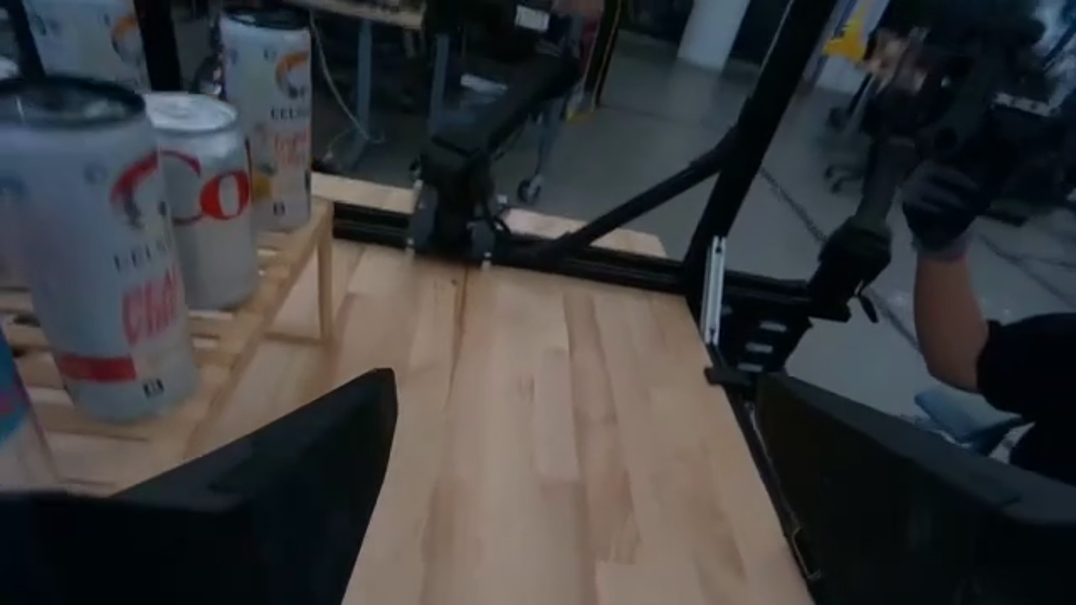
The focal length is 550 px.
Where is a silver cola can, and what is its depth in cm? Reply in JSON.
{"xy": [79, 162], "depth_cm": 19.9}
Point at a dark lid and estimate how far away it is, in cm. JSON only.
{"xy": [54, 101], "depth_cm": 20.0}
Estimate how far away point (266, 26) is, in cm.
35.9
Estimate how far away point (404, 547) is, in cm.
42.6
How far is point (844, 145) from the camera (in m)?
5.35
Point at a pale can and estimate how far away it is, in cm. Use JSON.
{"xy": [27, 471], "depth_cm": 20.2}
